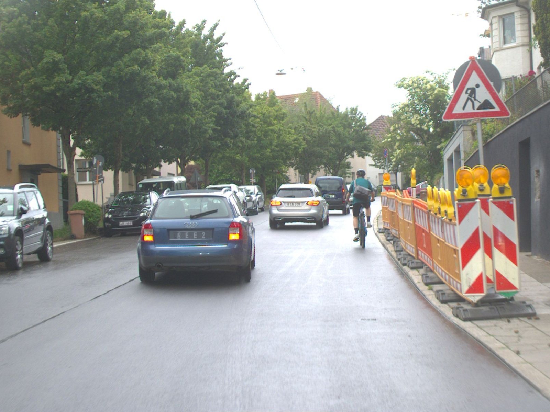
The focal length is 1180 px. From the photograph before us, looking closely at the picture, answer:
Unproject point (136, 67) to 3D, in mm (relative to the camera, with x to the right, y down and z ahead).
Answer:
(-4491, -4464, 38169)

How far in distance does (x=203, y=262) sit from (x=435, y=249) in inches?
152

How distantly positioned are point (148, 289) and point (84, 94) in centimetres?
2185

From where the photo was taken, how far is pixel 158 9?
46.6 meters

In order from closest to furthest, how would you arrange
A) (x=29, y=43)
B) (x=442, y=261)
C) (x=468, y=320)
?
(x=468, y=320), (x=442, y=261), (x=29, y=43)

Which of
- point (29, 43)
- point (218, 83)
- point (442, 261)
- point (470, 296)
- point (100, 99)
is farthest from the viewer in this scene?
point (218, 83)

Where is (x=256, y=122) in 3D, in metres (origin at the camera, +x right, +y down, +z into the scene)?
(-1.05, -4.86, 68.86)

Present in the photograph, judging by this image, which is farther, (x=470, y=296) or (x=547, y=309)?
(x=470, y=296)

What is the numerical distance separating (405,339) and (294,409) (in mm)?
3783

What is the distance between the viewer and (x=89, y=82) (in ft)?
121

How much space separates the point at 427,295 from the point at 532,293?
1478 mm

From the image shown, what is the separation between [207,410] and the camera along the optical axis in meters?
7.94

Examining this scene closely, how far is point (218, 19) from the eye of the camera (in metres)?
61.8

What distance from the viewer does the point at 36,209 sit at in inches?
916

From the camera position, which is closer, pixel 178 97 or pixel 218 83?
pixel 178 97

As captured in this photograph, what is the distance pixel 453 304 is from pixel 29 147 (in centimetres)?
3313

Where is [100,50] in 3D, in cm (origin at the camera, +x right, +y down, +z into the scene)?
(-599, -533, 4049)

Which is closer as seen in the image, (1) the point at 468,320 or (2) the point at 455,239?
(1) the point at 468,320

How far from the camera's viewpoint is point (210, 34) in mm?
60730

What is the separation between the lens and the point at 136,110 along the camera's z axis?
43534 mm

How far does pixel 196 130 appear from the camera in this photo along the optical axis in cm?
5272

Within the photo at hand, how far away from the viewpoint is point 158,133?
50.0m

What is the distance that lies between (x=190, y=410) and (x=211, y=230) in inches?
358
